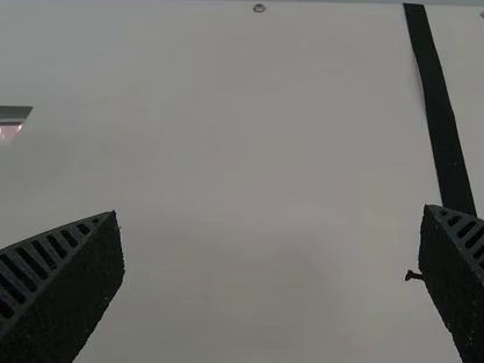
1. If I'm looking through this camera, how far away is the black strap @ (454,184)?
14.4 in
